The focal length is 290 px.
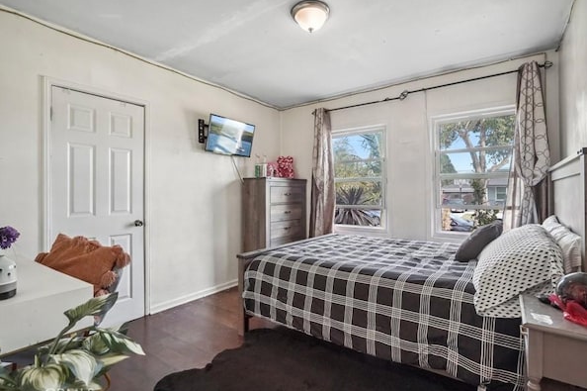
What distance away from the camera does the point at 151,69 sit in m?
3.03

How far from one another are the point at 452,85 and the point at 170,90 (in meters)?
3.13

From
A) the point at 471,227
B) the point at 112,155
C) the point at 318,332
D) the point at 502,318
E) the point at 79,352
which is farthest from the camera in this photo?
the point at 471,227

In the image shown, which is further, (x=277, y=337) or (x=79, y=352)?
(x=277, y=337)

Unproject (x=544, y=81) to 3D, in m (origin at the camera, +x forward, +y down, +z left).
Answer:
(2.78, -1.11, -2.44)

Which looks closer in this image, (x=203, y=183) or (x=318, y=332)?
(x=318, y=332)

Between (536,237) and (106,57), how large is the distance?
11.7 ft

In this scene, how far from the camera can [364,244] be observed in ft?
9.99

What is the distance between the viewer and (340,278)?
6.75 feet

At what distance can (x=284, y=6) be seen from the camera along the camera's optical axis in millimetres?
2138

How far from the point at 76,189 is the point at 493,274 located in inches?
122

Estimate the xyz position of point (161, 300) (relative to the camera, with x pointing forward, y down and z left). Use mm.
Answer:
(3113, 1094, 1378)

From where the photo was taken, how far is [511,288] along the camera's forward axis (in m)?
1.44

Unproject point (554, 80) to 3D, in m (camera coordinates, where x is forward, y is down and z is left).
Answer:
(2.73, -1.10, -2.50)

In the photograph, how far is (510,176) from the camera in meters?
2.88

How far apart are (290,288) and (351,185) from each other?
2.23 meters

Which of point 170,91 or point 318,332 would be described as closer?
point 318,332

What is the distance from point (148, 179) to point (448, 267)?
283 cm

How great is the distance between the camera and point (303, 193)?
4349 millimetres

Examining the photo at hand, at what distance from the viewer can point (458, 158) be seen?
3336 mm

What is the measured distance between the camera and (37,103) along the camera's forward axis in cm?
232

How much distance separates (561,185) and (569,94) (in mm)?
854

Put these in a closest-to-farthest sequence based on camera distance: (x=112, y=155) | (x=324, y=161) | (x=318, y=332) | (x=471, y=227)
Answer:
1. (x=318, y=332)
2. (x=112, y=155)
3. (x=471, y=227)
4. (x=324, y=161)
